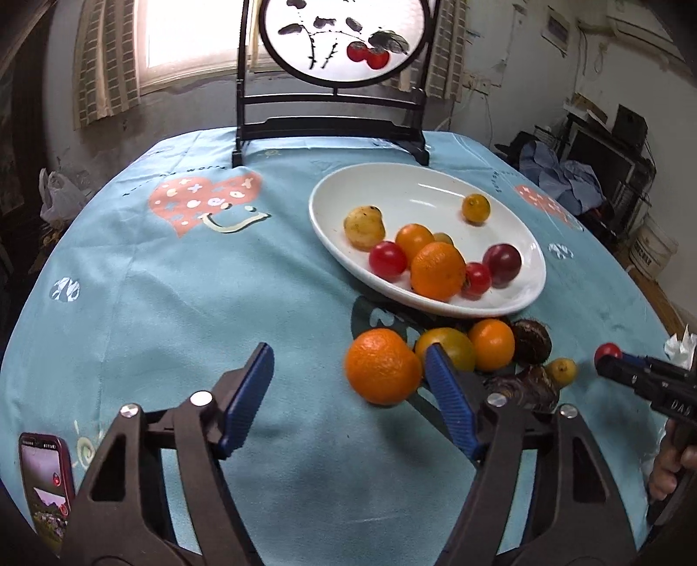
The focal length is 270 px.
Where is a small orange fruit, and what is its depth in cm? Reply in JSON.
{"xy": [381, 368], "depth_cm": 13.2}
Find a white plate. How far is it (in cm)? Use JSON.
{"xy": [410, 193], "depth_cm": 33.9}
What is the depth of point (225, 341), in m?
0.17
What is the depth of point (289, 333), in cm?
18.2
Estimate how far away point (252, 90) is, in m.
0.82
